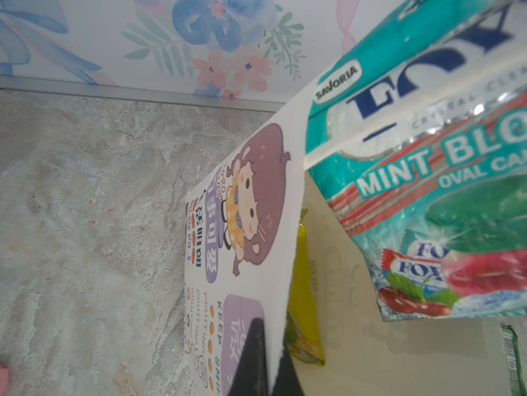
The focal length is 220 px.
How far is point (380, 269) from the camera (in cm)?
10.1
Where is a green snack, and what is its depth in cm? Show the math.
Position in the image: (516, 212)
Endpoints: (505, 176), (514, 250)
Apparent size = sqrt((514 - 505)**2 + (250 - 176)**2) = 75 px
Physical size ~ 2.4 cm
Depth = focal length * physical size / apparent size = 220 * 2.4 / 75 = 7.0 cm
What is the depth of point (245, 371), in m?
0.07
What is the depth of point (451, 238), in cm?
8.4
